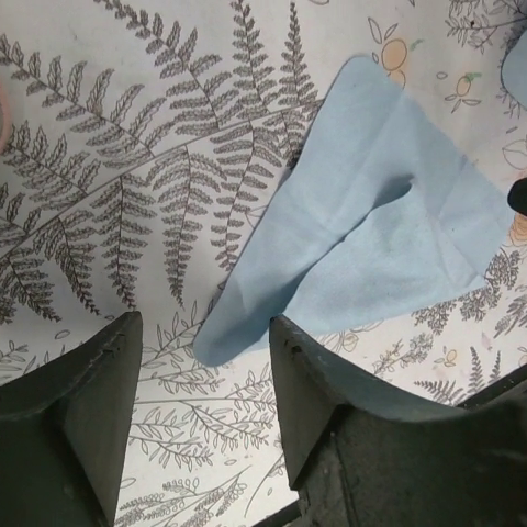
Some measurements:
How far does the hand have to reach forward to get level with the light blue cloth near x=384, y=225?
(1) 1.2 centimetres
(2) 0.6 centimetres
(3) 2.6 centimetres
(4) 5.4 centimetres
(4) 5.4 centimetres

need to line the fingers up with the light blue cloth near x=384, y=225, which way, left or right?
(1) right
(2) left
(1) right

